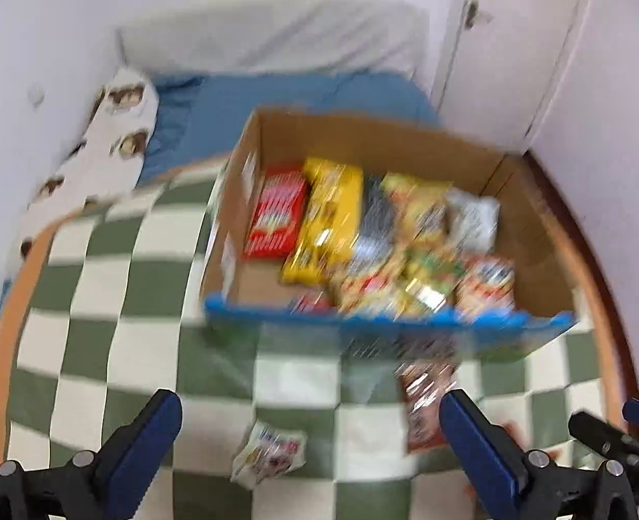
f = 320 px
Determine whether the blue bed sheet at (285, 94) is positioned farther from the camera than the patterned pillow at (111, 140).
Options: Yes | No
Yes
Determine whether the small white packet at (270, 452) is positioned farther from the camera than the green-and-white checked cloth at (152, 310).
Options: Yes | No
No
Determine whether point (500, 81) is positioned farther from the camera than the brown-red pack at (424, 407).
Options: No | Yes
Yes
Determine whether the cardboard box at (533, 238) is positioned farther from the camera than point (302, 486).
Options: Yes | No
Yes
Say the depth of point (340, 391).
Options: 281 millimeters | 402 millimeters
281 millimeters
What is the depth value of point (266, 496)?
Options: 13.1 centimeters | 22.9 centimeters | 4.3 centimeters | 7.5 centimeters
22.9 centimeters
